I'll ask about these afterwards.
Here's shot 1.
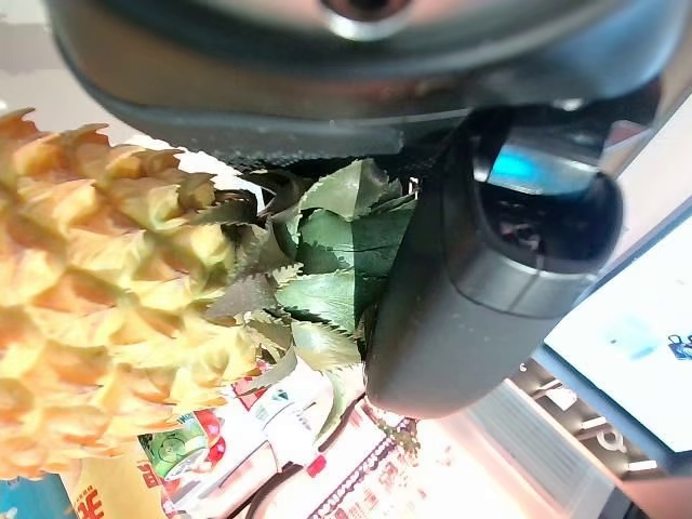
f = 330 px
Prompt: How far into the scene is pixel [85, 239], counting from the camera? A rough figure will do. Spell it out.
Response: Eighty-four millimetres.

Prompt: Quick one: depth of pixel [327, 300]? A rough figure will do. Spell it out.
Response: Eighty-two millimetres.

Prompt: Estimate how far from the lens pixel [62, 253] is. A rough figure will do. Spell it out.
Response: Eighty-two millimetres.

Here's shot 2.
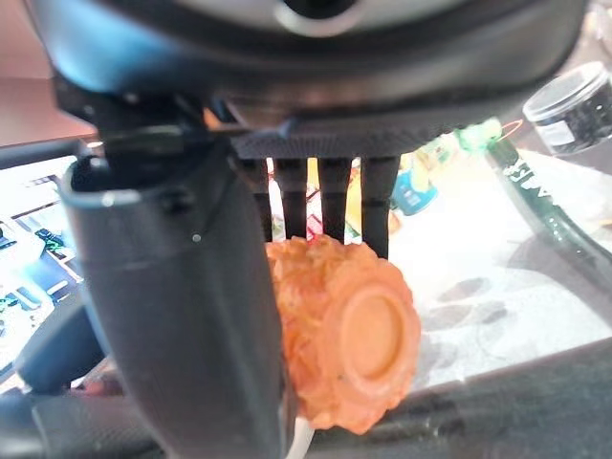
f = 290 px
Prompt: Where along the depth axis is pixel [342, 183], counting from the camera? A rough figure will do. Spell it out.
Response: One hundred forty millimetres.

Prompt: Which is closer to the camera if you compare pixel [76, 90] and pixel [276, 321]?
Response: Pixel [76, 90].

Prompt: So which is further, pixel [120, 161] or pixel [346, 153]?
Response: Pixel [346, 153].

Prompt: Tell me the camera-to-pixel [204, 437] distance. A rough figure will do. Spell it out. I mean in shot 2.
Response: Sixty-five millimetres.

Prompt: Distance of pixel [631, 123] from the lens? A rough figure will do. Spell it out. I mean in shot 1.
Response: Fifty-five millimetres.

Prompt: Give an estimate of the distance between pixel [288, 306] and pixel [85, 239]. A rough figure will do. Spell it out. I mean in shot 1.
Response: Fifty-four millimetres.

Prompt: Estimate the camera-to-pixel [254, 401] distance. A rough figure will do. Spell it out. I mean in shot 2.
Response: Sixty-six millimetres.

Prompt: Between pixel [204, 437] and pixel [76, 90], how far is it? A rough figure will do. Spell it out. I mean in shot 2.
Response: Seventy-four millimetres.

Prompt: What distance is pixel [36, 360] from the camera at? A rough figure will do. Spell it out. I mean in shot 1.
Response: Eighty millimetres.

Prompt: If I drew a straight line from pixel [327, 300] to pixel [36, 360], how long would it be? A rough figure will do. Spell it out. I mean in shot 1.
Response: Seventy-three millimetres.

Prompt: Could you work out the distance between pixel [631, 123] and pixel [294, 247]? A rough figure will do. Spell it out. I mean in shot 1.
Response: Sixty-eight millimetres.

